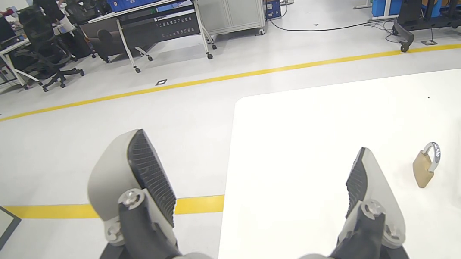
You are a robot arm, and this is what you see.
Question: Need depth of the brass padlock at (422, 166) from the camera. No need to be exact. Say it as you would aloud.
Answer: Two hundred seventy-seven millimetres

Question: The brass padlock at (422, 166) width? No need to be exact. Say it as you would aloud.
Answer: Thirty-one millimetres

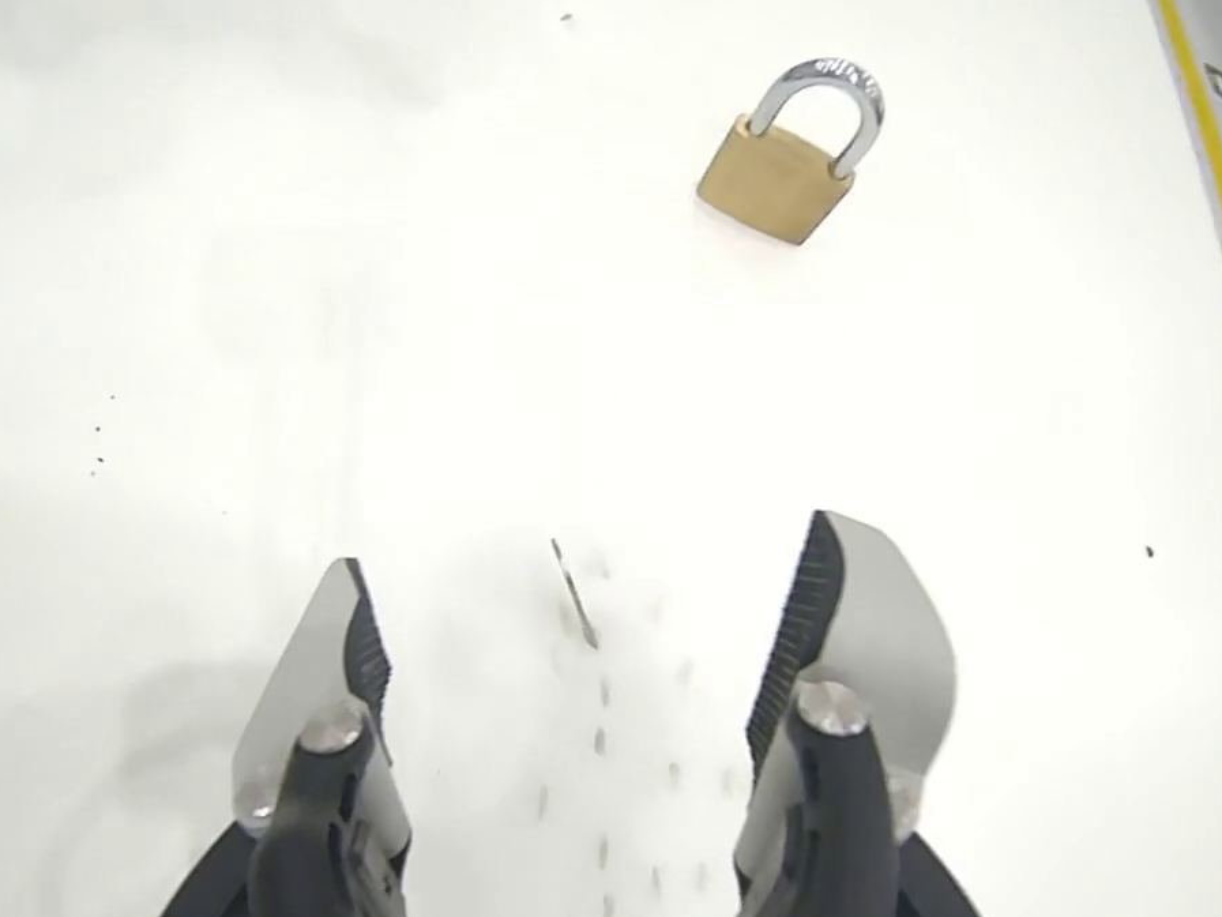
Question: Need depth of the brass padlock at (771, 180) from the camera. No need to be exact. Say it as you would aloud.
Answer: Two hundred fifteen millimetres

